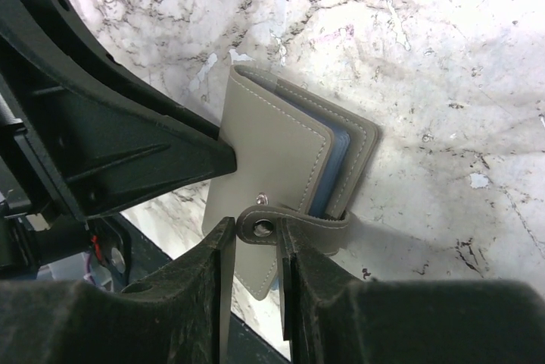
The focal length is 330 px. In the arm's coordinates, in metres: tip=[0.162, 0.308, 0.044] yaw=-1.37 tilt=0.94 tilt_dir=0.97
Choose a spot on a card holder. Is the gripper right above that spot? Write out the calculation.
Card holder: pixel (293, 136)
Going straight down, the gripper lands at: (257, 224)
Error right in the image ≈ 0.011 m
Error up in the image ≈ 0.040 m
Image right, in the arm's axes = (cos(yaw), sin(yaw)) = (cos(-1.37), sin(-1.37)) = (0.199, -0.980)
Image up, in the arm's axes = (-sin(yaw), cos(yaw)) = (0.980, 0.199)
Move = error right × image right + error up × image up = 0.011 × (0.199, -0.980) + 0.040 × (0.980, 0.199) = (0.041, -0.003) m
Goal = tip + move = (0.162, 0.308) + (0.041, -0.003) = (0.203, 0.305) m
Length of the move = √(0.041² + (-0.003)²) = 0.041 m
Lined up (within 0.02 m)? 0.041 ≥ 0.02, so no
